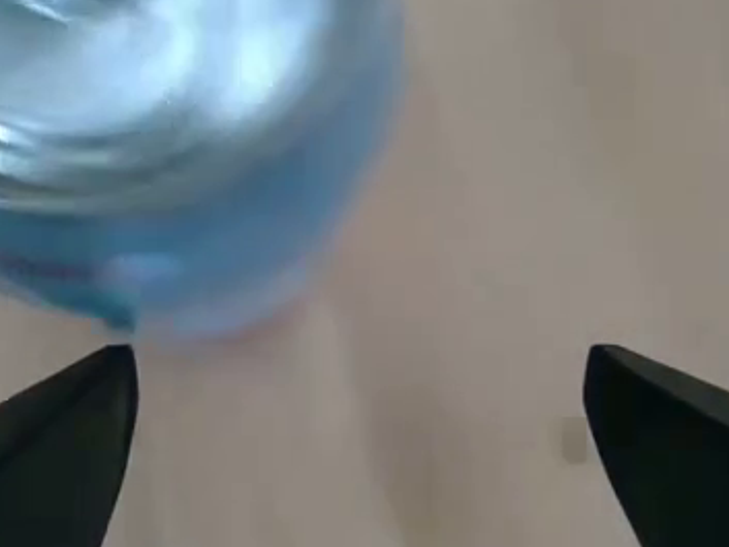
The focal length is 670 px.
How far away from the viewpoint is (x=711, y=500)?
0.085 m

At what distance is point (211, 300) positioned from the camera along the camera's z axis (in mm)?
174

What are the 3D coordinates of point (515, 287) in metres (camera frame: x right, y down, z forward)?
(0.041, 0.004, 0.189)

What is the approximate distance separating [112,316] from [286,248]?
0.160 ft

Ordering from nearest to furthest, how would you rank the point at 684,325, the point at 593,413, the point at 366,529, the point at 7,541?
the point at 7,541
the point at 593,413
the point at 366,529
the point at 684,325

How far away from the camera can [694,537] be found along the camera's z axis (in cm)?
8.8

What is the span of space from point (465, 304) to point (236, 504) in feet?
0.259

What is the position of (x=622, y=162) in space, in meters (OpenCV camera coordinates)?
(0.074, -0.033, 0.202)

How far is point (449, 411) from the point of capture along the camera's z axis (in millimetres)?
178

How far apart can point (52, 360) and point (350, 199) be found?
0.293ft

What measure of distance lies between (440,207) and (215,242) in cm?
6.3

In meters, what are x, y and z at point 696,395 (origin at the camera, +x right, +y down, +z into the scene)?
(0.042, 0.016, 0.090)

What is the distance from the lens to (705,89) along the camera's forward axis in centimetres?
21.2

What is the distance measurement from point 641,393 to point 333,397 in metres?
0.091

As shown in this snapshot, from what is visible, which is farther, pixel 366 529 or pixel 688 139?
pixel 688 139

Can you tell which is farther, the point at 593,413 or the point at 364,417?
the point at 364,417

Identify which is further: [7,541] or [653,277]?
[653,277]

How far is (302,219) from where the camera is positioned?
0.596ft

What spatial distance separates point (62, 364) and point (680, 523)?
0.139 meters

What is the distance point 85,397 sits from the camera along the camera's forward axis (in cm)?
8.0

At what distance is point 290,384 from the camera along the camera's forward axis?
17.3cm

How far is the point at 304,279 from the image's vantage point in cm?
18.0

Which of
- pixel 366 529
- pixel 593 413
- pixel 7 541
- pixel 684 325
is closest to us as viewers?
pixel 7 541
